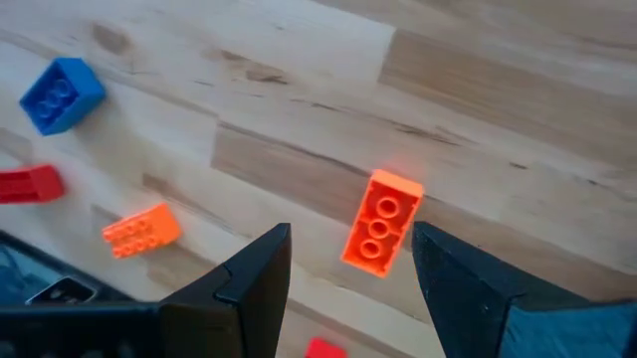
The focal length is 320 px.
| the red block at column 32, row 184 lateral side | left |
| the blue block at column 67, row 92 lateral side | left |
| the orange block at column 392, row 198 lateral side | right |
